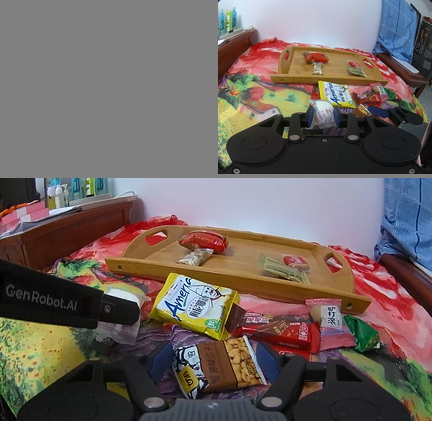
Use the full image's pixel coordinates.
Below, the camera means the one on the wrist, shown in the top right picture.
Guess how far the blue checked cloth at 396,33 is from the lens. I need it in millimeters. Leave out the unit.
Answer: 595
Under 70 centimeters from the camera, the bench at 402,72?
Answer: Yep
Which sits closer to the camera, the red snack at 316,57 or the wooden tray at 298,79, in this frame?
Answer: wooden tray
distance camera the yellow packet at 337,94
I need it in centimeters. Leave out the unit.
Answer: 23.4
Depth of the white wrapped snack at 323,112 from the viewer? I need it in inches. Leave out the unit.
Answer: 5.6
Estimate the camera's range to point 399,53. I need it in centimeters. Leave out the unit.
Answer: 65.4
